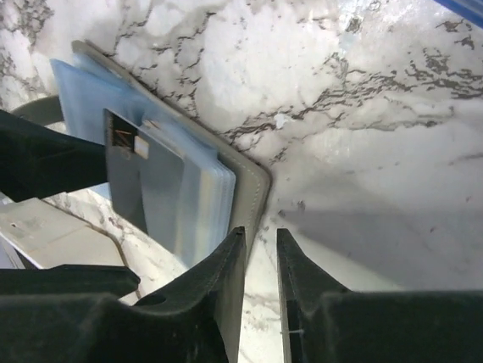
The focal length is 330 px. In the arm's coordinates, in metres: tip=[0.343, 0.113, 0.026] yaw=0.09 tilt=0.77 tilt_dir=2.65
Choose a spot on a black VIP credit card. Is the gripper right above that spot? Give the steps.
Black VIP credit card: at (124, 147)
Where the gripper would land: (280, 221)
Error right in the image ~ -0.089 m
Error up in the image ~ 0.025 m
Image right, in the arm's axes = (cos(yaw), sin(yaw)) = (cos(0.09), sin(0.09)) = (0.996, 0.090)
Image up, in the arm's axes = (-sin(yaw), cos(yaw)) = (-0.090, 0.996)
Move = error right * image right + error up * image up = -0.089 * (0.996, 0.090) + 0.025 * (-0.090, 0.996) = (-0.091, 0.017) m
New position = tip + move = (0.343, 0.113) + (-0.091, 0.017) = (0.252, 0.130) m
Length of the move = sqrt((-0.091)**2 + 0.017**2) = 0.093 m
Lined up (within 0.02 m)? 0.093 >= 0.02, so no
